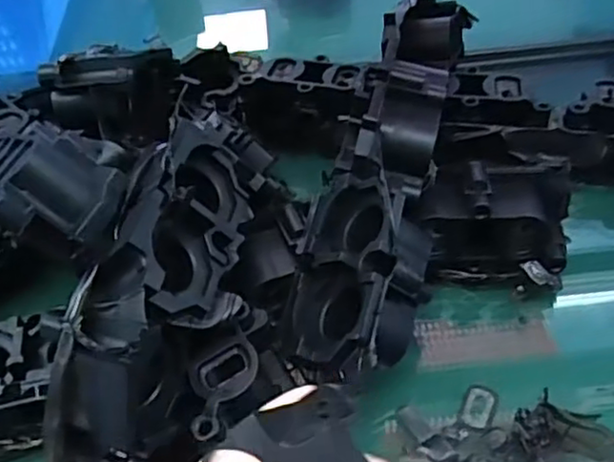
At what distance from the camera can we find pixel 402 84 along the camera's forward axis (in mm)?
358

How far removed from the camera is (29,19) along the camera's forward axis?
52.7 cm

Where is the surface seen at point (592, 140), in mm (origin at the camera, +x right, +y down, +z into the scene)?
(181, -57, 417)

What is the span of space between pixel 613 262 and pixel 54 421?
1.651 feet

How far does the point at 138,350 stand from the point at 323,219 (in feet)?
0.413

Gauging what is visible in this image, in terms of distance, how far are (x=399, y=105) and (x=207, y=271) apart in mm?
141

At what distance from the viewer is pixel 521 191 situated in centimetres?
36.5

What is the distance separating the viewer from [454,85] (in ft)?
1.428

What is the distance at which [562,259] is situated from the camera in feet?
1.207

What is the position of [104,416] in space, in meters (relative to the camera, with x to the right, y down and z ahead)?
(-0.080, 0.073, 0.258)

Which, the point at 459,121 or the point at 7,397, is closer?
the point at 7,397

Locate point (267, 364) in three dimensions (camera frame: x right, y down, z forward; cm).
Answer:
(-2.0, 6.6, 32.7)

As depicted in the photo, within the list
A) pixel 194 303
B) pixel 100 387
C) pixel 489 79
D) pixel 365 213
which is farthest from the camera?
pixel 489 79

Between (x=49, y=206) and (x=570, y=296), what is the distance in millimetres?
495

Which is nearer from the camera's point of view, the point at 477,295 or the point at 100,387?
the point at 100,387

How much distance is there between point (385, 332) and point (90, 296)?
141mm

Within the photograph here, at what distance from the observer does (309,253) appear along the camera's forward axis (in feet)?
1.104

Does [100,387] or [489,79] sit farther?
[489,79]

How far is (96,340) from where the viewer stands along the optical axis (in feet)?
0.875

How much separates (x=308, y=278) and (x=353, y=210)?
0.044m

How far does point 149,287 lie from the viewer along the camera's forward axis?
257 mm

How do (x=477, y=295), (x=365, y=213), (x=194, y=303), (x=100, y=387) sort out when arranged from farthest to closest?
(x=477, y=295) → (x=365, y=213) → (x=194, y=303) → (x=100, y=387)

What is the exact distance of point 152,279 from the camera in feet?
0.853
